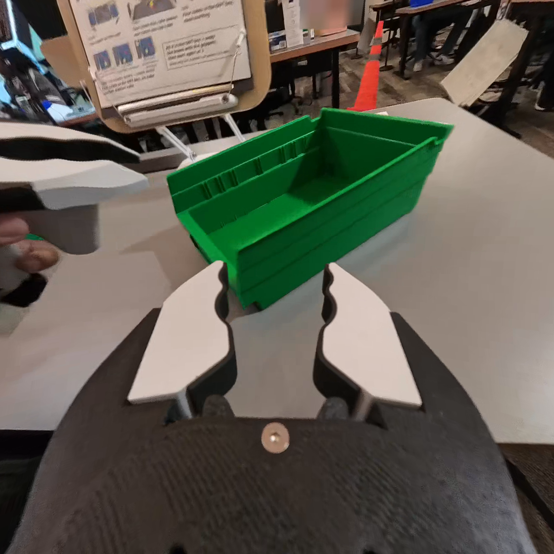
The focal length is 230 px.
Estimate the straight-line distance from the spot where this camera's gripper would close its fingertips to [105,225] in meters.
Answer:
0.48

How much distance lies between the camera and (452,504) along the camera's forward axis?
42mm

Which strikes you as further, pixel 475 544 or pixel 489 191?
pixel 489 191

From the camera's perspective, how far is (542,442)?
0.15 meters

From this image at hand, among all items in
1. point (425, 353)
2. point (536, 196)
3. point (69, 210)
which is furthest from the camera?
point (536, 196)

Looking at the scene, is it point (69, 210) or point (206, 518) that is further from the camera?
point (69, 210)

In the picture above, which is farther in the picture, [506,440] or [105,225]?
[105,225]

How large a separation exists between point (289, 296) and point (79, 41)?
0.56 meters

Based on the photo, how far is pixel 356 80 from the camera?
12.557 ft

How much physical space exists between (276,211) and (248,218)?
0.05 m

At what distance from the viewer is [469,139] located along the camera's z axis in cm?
43.7

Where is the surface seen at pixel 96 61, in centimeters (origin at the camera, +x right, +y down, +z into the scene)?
(-31.0, -37.1, 39.9)

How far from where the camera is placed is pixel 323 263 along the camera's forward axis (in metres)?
0.27

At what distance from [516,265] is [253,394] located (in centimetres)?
29.8

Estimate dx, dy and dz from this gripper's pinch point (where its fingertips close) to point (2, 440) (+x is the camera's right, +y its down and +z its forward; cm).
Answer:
(-26.3, 16.3, 7.7)

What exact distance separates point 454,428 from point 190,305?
90 millimetres

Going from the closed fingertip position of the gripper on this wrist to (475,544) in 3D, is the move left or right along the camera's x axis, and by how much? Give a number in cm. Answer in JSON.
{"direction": "right", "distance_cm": 3.3}

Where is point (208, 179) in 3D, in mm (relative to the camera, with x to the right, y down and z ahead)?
(-99, -141, 335)

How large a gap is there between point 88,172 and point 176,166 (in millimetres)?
571

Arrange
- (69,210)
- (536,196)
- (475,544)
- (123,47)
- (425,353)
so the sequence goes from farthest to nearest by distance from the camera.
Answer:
1. (123,47)
2. (536,196)
3. (69,210)
4. (425,353)
5. (475,544)

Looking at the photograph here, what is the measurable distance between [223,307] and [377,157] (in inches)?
13.56

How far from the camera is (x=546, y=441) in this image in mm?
152

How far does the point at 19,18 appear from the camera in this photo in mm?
1378

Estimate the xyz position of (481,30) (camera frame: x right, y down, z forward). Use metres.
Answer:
(2.702, -3.267, 3.076)

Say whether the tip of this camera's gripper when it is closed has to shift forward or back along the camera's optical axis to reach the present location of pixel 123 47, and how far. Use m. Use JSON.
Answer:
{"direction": "forward", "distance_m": 0.239}

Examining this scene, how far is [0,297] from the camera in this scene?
0.17 m

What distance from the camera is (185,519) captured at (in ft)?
0.13
